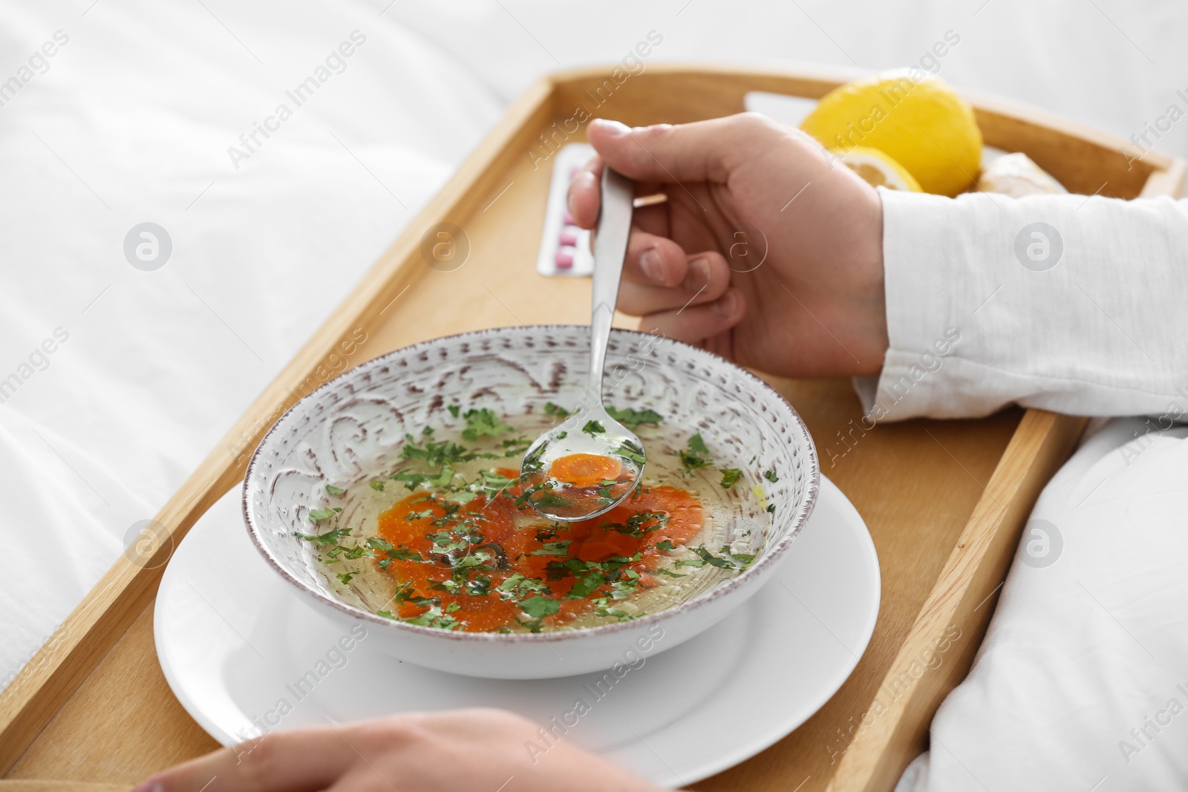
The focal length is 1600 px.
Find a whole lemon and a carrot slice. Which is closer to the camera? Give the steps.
Whole lemon: pixel (906, 127), depth ≈ 73.8 cm
Carrot slice: pixel (585, 469), depth ≈ 57.2 cm
Compare the depths: 57.2 < 73.8
Closer to the camera: carrot slice
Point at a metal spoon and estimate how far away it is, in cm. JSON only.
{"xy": [592, 419], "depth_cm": 59.0}
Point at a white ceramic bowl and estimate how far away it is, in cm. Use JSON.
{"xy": [520, 387], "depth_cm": 62.4}
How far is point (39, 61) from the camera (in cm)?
89.3
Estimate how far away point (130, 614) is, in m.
0.55
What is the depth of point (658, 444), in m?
0.60
